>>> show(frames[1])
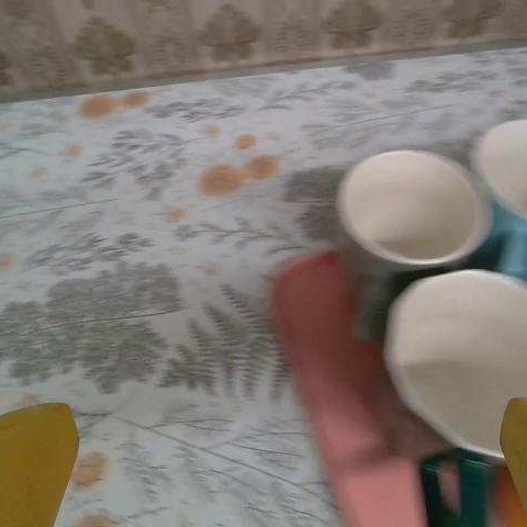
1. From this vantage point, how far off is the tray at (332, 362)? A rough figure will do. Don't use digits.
twelve inches
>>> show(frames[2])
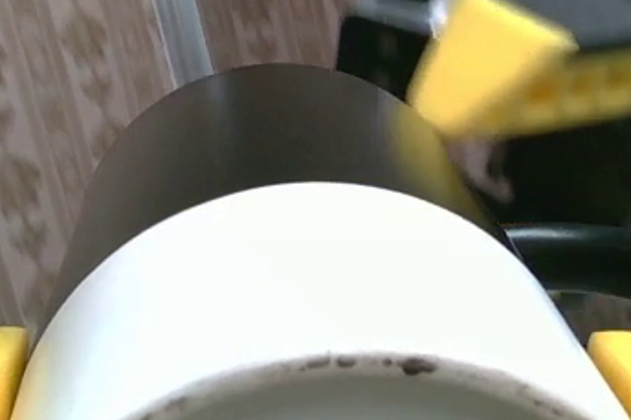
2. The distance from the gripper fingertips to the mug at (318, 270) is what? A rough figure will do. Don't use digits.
one inch
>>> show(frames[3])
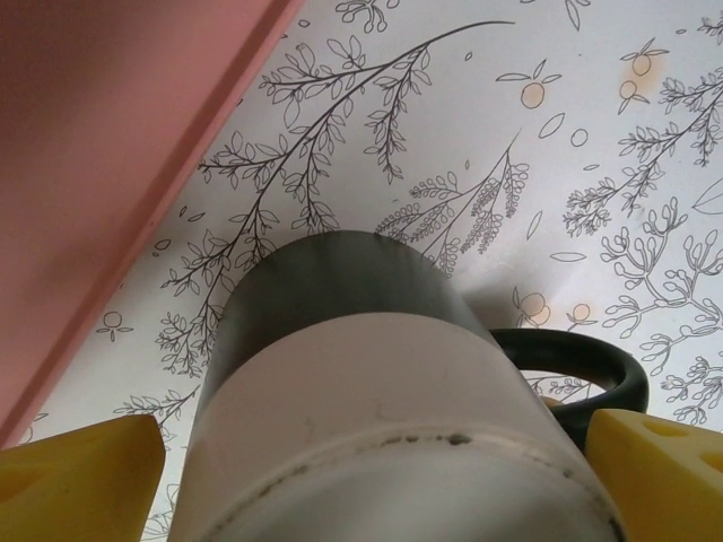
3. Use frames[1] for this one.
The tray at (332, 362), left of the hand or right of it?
right
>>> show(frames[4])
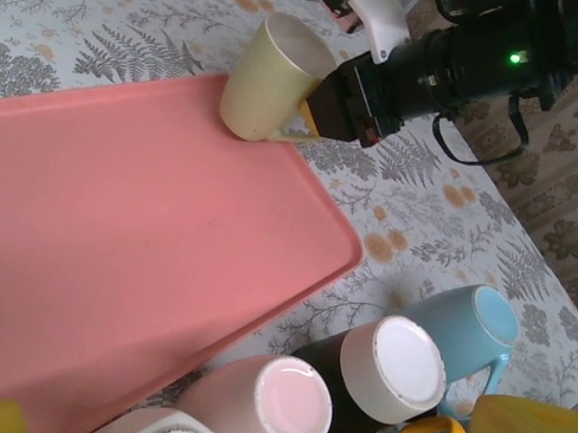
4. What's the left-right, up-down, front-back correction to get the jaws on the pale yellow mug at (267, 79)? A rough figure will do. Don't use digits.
one inch to the right / one inch up / fifteen inches forward
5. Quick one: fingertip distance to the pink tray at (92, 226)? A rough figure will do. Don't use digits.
twelve inches
